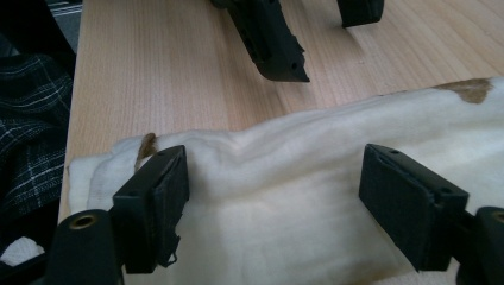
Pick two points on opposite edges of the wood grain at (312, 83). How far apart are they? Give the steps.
Actual size ~ 19.7 cm
Endpoints: (75, 83), (441, 83)
Size in pixels = 441 - 75 = 366 px
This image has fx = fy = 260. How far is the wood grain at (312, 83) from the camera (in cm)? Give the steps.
Depth = focal length * actual size / size in pixels = 260 * 19.7 / 366 = 14.0 cm
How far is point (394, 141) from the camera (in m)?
0.101
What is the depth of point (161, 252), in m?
0.069
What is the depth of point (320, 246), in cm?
8.5
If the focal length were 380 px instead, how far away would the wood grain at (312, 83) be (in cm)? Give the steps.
Depth = focal length * actual size / size in pixels = 380 * 19.7 / 366 = 20.5 cm
